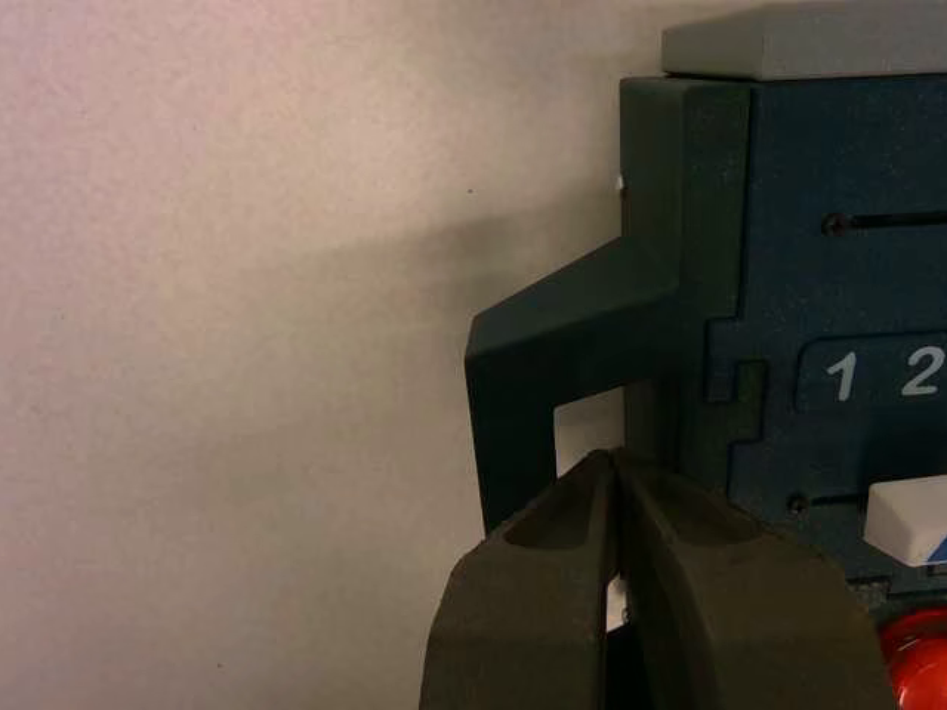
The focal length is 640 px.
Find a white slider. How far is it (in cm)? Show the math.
Pixel: (925, 518)
Opposite edges: (919, 479), (928, 565)
Size in the image = √((928 − 919)² + (565 − 479)²) = 86 px
Real size ≈ 1.5 cm
Distance from the camera = focal length × real size ÷ size in the image = 640 × 1.5 ÷ 86 = 11.2 cm
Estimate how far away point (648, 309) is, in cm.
10.9
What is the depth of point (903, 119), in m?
0.096
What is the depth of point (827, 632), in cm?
7.0
